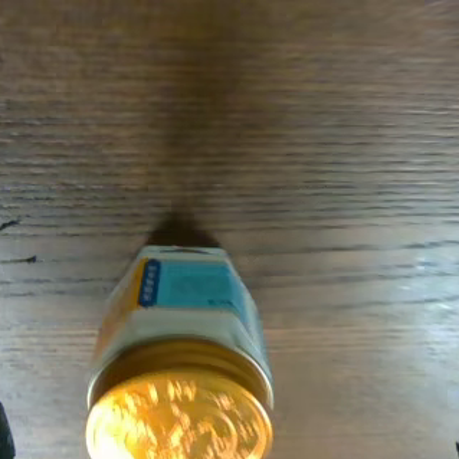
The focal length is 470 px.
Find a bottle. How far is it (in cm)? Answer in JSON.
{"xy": [180, 376], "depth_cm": 9.1}
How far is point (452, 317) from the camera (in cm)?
15.5
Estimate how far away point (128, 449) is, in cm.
9.5
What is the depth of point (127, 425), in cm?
9.2
